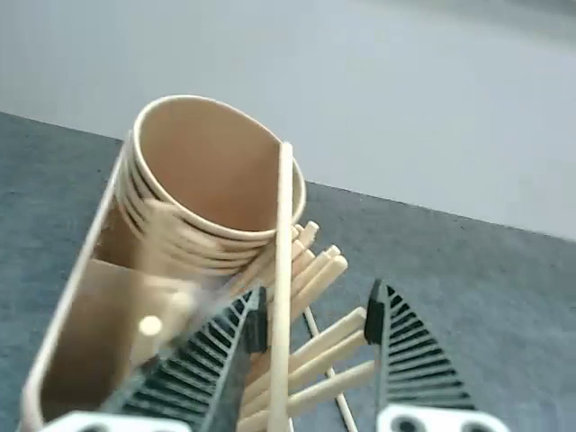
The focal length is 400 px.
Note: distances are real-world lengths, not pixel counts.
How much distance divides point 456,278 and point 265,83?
27.1 centimetres

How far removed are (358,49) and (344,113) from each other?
0.07 meters

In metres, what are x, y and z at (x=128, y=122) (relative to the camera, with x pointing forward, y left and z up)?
(0.381, 0.158, 0.087)

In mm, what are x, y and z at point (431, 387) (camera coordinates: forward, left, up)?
(84, -28, -35)

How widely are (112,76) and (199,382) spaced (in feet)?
1.36

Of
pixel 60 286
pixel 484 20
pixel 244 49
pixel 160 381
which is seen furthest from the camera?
pixel 244 49

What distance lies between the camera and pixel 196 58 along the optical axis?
0.42 meters

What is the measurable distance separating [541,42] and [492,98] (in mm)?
61

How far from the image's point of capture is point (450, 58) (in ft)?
1.23

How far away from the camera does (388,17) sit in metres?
0.35

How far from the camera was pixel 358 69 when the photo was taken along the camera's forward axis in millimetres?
395

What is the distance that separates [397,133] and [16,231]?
35.8 cm

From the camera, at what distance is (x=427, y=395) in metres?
0.08

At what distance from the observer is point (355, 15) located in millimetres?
359

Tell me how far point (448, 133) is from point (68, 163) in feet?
1.20

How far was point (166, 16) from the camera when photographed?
0.39 metres

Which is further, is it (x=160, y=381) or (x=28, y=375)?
(x=28, y=375)

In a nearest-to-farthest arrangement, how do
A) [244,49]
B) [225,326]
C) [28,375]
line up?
[225,326], [28,375], [244,49]

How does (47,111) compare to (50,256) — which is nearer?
(50,256)

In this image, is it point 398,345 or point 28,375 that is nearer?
point 398,345

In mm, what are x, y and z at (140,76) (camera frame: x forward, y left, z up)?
(430, 165, 148)

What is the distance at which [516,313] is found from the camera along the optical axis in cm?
36.4

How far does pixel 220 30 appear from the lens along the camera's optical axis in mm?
392
